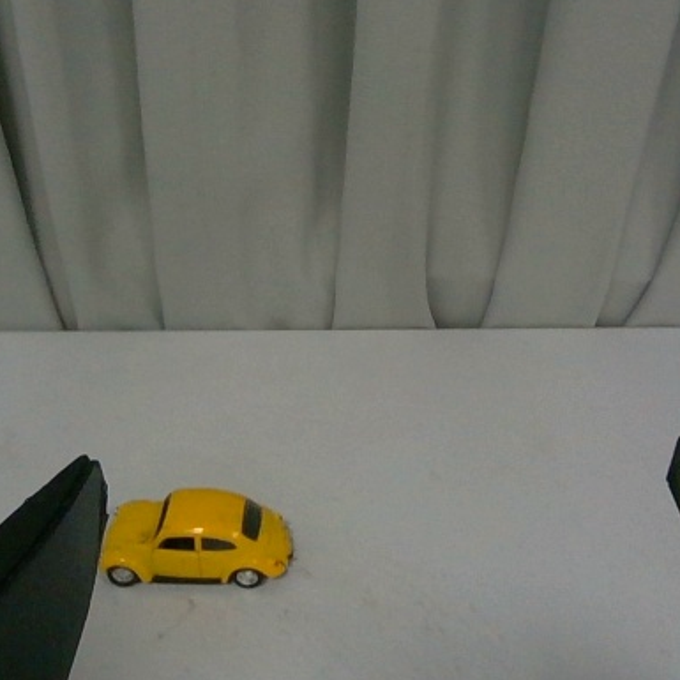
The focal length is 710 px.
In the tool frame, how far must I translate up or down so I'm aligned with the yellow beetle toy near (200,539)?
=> down by 19.6 cm
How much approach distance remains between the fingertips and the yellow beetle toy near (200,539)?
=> 15.8 cm
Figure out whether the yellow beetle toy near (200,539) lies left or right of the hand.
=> left
